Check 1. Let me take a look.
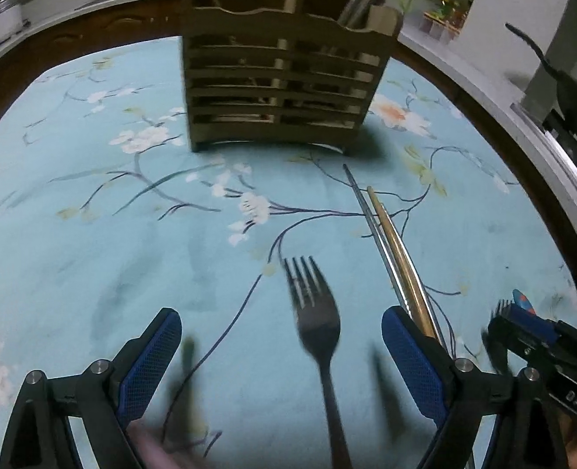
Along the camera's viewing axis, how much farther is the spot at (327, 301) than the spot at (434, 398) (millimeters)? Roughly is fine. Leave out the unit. 105
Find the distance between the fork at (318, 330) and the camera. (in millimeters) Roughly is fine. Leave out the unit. 158
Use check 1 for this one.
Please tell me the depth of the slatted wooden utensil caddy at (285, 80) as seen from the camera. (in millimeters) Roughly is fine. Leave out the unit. 190
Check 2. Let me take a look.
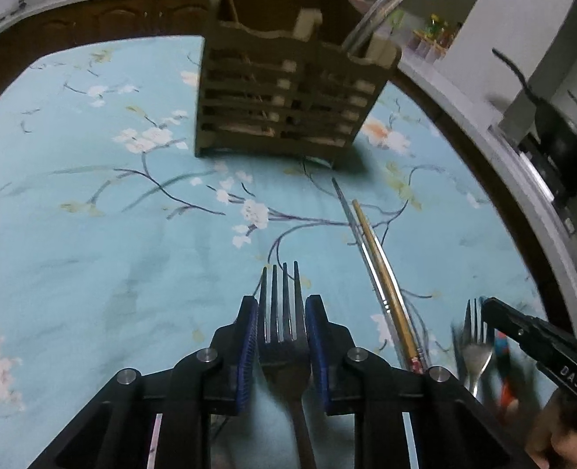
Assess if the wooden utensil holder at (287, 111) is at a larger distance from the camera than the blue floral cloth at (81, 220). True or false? true
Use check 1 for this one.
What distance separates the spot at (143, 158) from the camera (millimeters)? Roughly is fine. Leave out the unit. 209
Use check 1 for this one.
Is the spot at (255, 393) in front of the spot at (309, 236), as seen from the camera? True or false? true
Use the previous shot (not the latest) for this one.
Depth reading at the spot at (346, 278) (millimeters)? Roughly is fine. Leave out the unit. 181
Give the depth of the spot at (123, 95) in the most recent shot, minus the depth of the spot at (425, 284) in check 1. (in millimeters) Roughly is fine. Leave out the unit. 66
